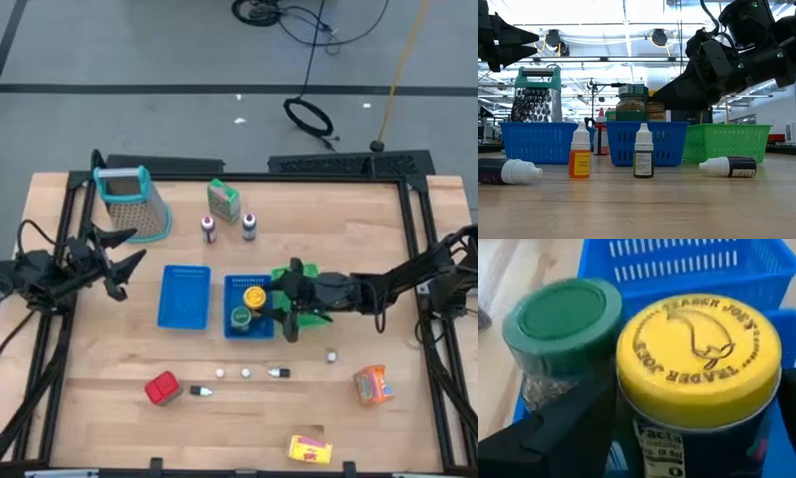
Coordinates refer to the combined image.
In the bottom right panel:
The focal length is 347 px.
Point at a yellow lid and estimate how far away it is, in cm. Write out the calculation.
Location: (699, 357)
Edges: (617, 361), (779, 361)
Span in pixels = 779 - 617 = 162 px
Actual span ≈ 4.5 cm
Depth = focal length * actual span / span in pixels = 347 * 4.5 / 162 = 9.6 cm
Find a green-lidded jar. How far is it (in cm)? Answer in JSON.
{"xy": [563, 321], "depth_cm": 12.2}
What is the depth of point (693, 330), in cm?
10.5
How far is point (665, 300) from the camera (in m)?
0.116
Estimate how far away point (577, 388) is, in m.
0.088
